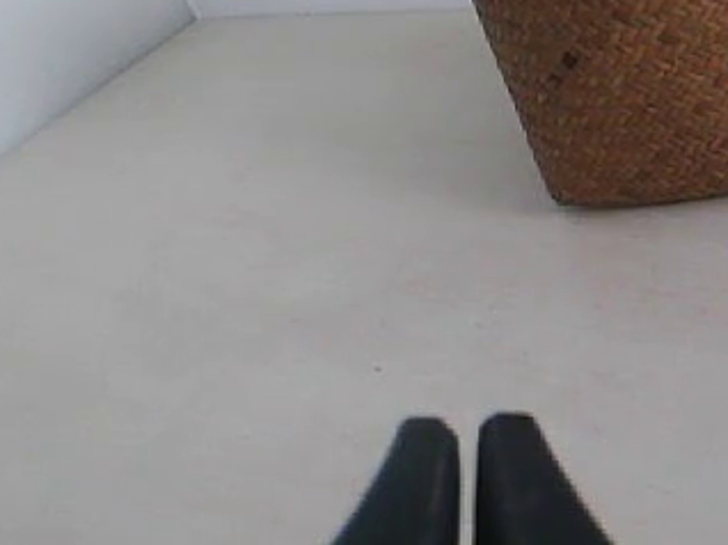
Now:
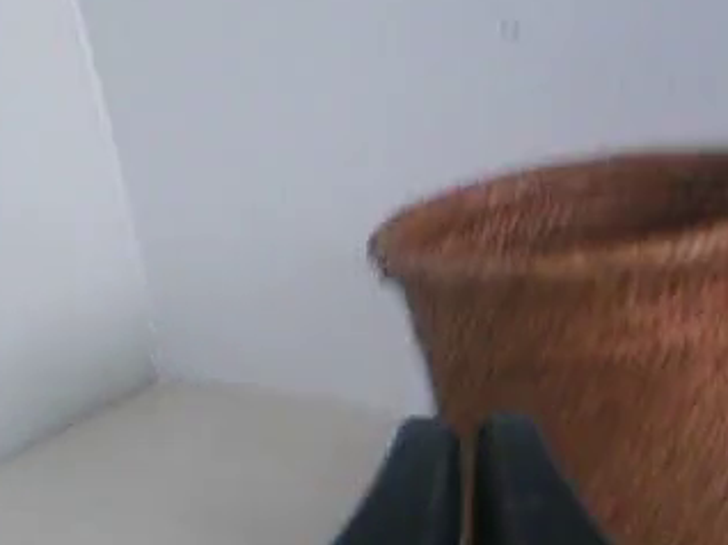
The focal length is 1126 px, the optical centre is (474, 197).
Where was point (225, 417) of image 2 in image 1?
[272, 44]
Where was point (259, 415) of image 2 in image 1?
[305, 36]
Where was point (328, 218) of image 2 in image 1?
out of view
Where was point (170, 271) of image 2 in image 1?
out of view
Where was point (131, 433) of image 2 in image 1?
[186, 76]
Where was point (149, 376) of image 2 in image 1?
[190, 19]
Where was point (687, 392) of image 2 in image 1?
out of view
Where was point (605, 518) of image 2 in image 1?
[656, 52]
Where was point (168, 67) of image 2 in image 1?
out of view
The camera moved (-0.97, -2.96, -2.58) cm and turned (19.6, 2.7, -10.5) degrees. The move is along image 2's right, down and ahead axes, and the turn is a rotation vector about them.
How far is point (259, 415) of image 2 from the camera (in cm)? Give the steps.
In image 1: (305, 36)
Lens distortion: small
With the camera's turn undone = (305, 36) rotated by (-19.6, -2.7, 10.5) degrees = (246, 390)
Shift in y = 390 - 415 = -25 px
Pixels from centre = 390 - 197 = 193 px
Depth = (focal length · move down - pixels from centre · move ahead) / shift = (1126 · (-2.96) - 193 · (-2.58)) / (-25) = (-3332.96 - (-497.94)) / (-25) = -2835.02 / (-25) = 113.4 cm
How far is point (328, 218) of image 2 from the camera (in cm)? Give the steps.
In image 1: out of view, so can't triangulate
Depth by eye ≈ 102.3 cm
